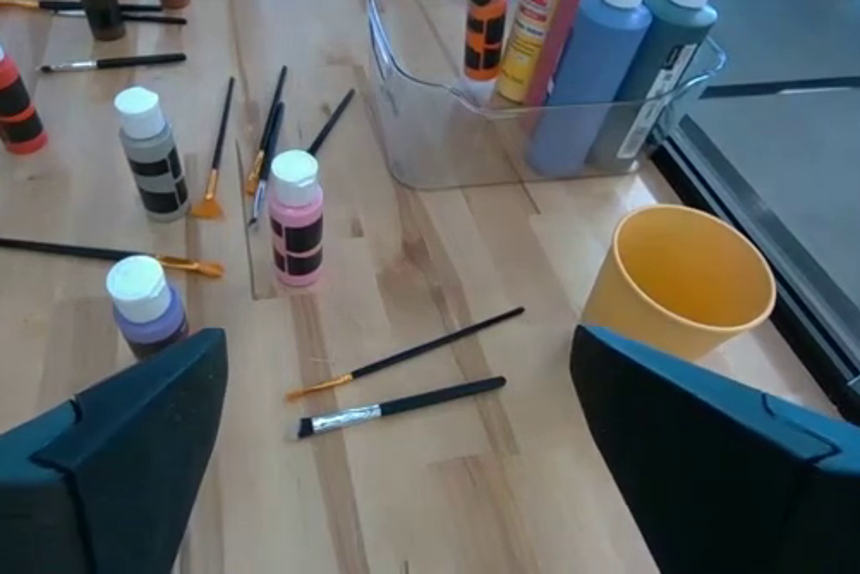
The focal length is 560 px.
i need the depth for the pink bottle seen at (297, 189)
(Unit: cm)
31.7cm
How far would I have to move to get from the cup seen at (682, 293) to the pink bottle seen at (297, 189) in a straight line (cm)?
23.6cm
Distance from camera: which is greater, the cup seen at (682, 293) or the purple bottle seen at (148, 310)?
the cup
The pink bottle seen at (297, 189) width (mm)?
31mm
